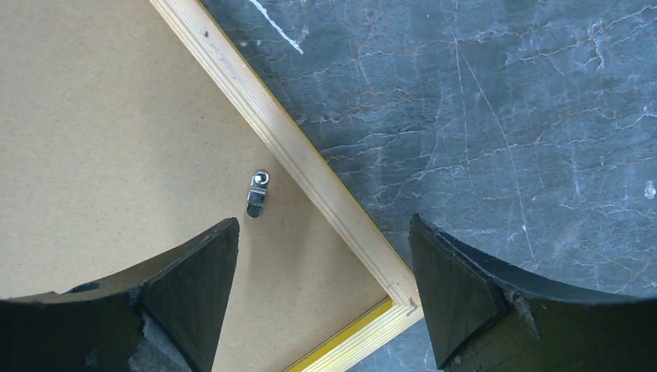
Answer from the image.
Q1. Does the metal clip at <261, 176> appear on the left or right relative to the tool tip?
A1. left

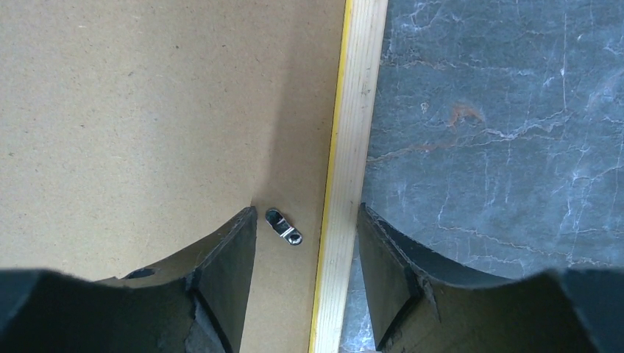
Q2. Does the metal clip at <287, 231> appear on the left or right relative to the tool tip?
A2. left

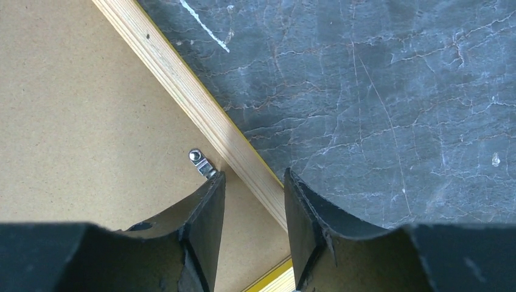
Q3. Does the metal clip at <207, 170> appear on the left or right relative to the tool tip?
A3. left

